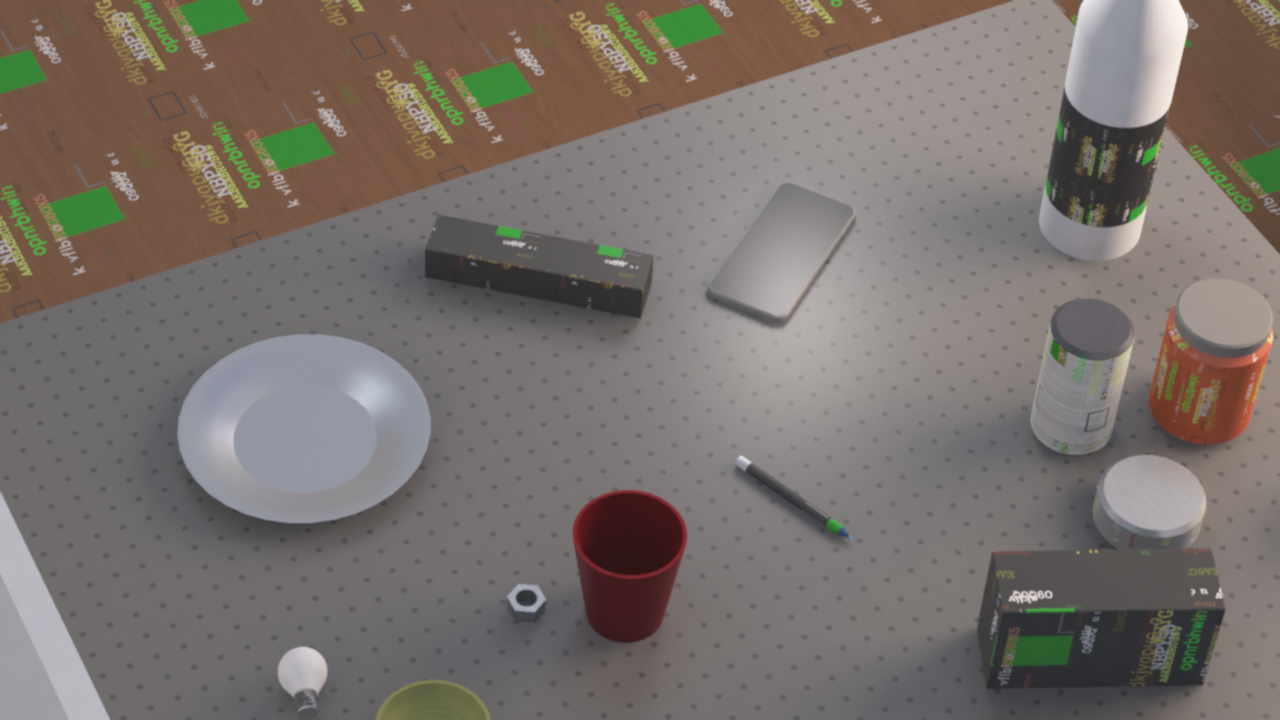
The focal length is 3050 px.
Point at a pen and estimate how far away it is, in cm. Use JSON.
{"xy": [792, 497], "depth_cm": 240.1}
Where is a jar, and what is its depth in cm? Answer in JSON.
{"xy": [1211, 361], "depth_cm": 239.4}
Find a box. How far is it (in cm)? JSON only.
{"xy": [1099, 618], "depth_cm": 223.4}
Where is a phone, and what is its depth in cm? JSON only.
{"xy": [781, 252], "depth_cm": 258.5}
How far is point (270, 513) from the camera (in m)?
2.355
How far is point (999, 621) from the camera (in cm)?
223.5
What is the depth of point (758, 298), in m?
2.547
